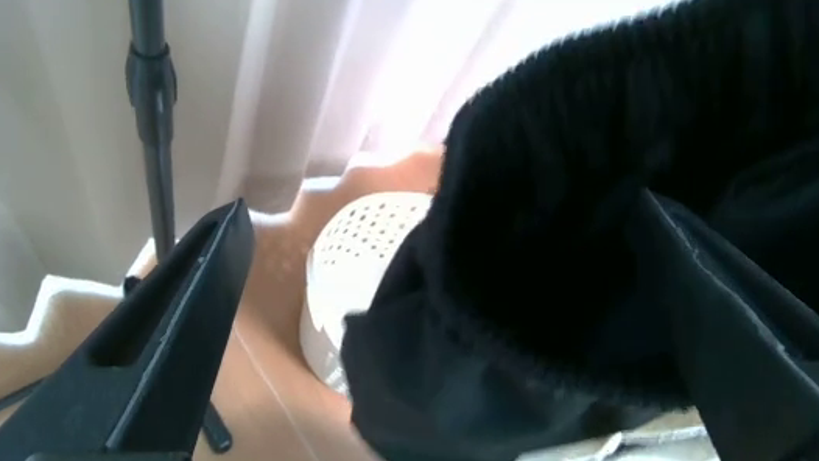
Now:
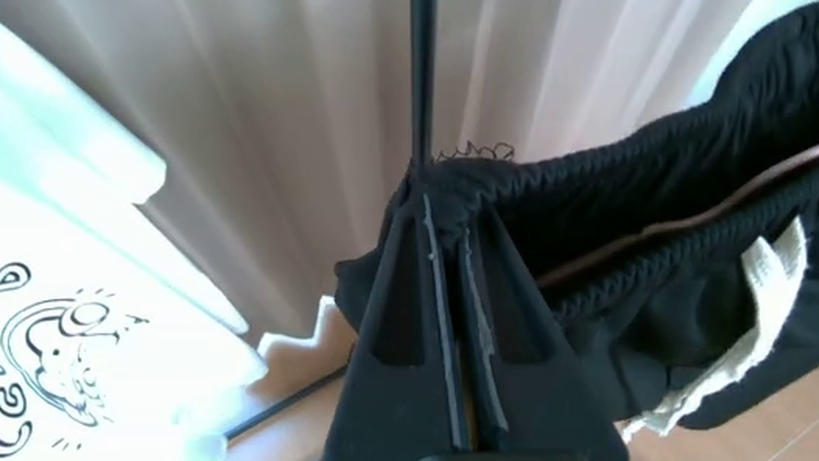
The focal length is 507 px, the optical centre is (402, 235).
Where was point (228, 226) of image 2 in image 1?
out of view
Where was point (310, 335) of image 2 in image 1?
[21, 328]
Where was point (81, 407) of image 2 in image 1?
out of view
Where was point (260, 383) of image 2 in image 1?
out of view
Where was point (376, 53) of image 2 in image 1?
out of view
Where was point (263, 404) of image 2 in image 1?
out of view
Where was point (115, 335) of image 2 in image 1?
out of view
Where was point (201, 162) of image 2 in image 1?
out of view
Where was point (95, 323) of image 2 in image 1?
out of view
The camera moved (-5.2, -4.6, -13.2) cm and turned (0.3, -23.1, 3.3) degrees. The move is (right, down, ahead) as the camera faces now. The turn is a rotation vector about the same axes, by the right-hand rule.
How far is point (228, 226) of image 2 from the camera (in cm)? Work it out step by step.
Match in image 1: out of view, so can't triangulate
Estimated depth ≈ 78.5 cm
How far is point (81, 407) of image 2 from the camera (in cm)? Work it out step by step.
Match in image 1: out of view, so can't triangulate
Estimated depth ≈ 50.1 cm
